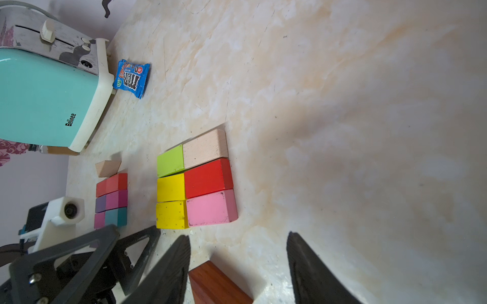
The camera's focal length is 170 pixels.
### Would the red block seen at column 208, row 178 make it through a 6 cm-wide passage?
[A] No
[B] Yes
B

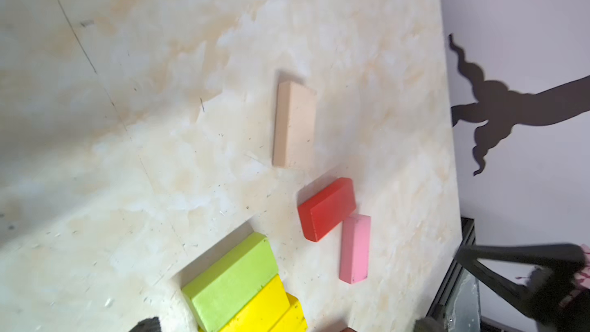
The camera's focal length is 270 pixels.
### Would the green block seen at column 235, row 278 make it through a 2 cm-wide passage?
[A] Yes
[B] No
B

